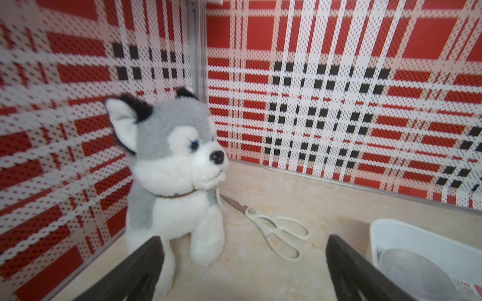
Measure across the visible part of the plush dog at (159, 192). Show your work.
Physical span ≈ 11.8 cm
Edge pixels: (127, 197), (218, 183)
Span in the image = √((218 − 127)² + (197 − 183)²) = 92 px
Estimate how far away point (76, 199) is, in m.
0.262
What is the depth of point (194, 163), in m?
0.187
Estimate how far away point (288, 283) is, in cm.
23.8
